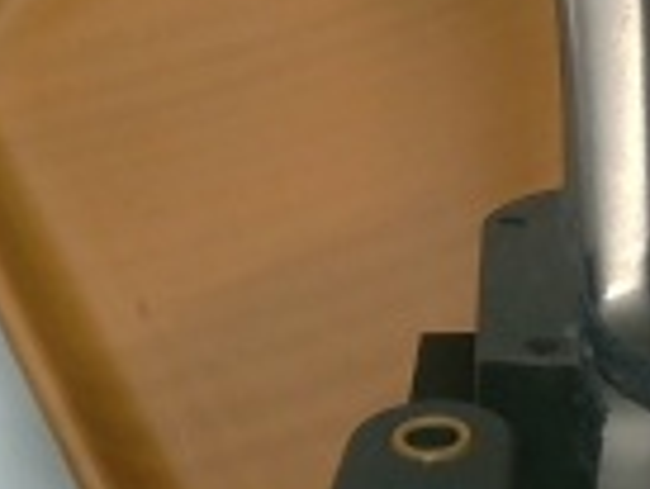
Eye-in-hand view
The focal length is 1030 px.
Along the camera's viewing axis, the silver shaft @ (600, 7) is 0.098 m out.
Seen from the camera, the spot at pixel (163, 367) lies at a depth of 0.133 m.
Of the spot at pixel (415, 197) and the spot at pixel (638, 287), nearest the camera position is the spot at pixel (638, 287).
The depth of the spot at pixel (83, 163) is 0.146 m.
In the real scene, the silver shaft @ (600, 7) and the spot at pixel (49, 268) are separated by 0.077 m, point to point.
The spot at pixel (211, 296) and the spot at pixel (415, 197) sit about 0.031 m from each other.
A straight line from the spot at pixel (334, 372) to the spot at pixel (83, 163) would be 0.045 m long.
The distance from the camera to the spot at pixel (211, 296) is 0.137 m.
